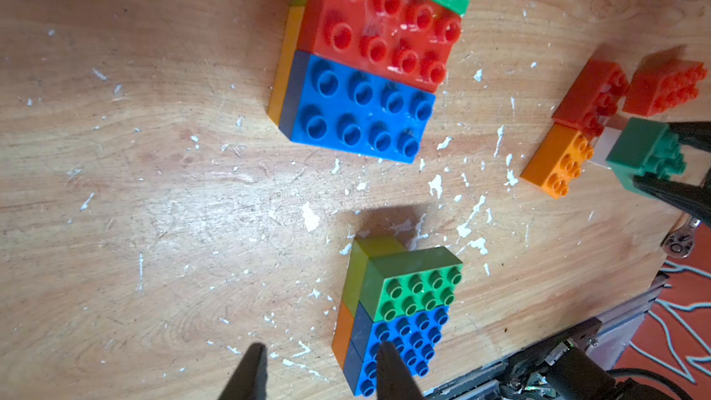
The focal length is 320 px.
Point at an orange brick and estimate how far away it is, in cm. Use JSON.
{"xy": [555, 164], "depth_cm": 24.4}
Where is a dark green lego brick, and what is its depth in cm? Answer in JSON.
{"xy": [646, 150], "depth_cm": 21.0}
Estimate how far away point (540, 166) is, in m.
0.25
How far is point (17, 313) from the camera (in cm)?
14.6
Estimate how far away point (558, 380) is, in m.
0.43
